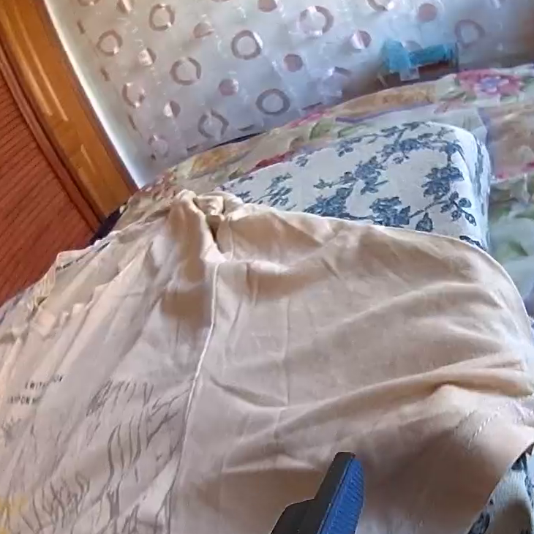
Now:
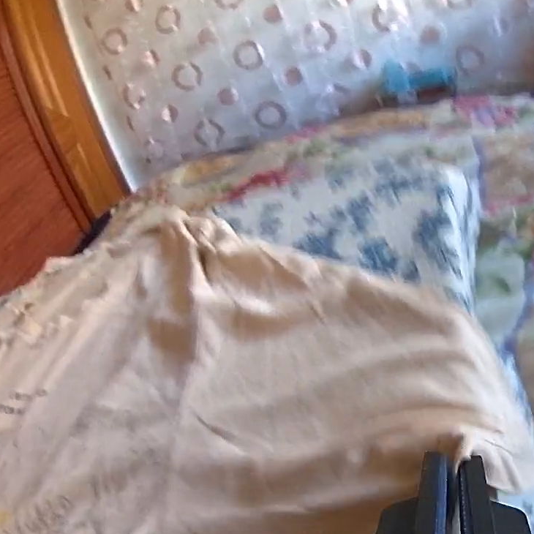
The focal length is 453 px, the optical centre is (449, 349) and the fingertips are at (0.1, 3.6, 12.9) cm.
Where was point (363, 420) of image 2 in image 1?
[382, 365]
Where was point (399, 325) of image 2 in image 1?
[415, 272]
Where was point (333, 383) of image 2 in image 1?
[350, 332]
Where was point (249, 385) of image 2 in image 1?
[265, 342]
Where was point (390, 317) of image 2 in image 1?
[406, 266]
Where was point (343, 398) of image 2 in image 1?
[361, 345]
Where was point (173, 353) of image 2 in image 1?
[187, 320]
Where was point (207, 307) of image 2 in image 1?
[219, 272]
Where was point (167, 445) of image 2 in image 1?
[183, 409]
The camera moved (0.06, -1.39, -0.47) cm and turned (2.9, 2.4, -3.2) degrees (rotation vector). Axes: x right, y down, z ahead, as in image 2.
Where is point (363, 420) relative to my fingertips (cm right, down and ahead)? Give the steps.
Same point in image 1: (382, 365)
Lens distortion: small
Corrected for the turn = (382, 365) rotated by (-2.9, -2.4, 3.2) degrees = (361, 384)
Shift in y = 384 - 420 = -36 px
Pixels from centre = 384 - 349 = 35 px
Depth = (focal length * move down - pixels from centre * move ahead) / shift = (453 * (-1.39) - 35 * (-0.47)) / (-36) = (-629.67 - (-16.45)) / (-36) = -613.22 / (-36) = 17.0 cm
Right of the camera = (x - centre x) * depth / focal length = (363 - 449) * 17.0 / 453 = -3.2 cm
Down from the camera = (y - centre y) * depth / focal length = (420 - 349) * 17.0 / 453 = 2.7 cm
Offset = (right, down, depth) - fingertips = (-3.2, 2.7, 17.0) - (0.1, 3.6, 12.9) = (-3.3, -0.9, 4.1) cm
Between the fingers? no
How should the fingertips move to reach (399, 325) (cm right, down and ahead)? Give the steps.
Same point in image 1: (415, 272)
Lens distortion: small
Corrected for the turn = (415, 272) rotated by (-2.9, -2.4, 3.2) degrees = (400, 293)
Shift in y = 293 - 325 = -32 px
Pixels from centre = 293 - 349 = -56 px
Depth = (focal length * move down - pixels from centre * move ahead) / shift = (453 * (-1.39) - (-56) * (-0.47)) / (-32) = (-629.67 - 26.32) / (-32) = -655.99 / (-32) = 20.5 cm
Right of the camera = (x - centre x) * depth / focal length = (399 - 449) * 20.5 / 453 = -2.3 cm
Down from the camera = (y - centre y) * depth / focal length = (325 - 349) * 20.5 / 453 = -1.1 cm
Offset = (right, down, depth) - fingertips = (-2.3, -1.1, 20.5) - (0.1, 3.6, 12.9) = (-2.4, -4.7, 7.6) cm
Between the fingers? no
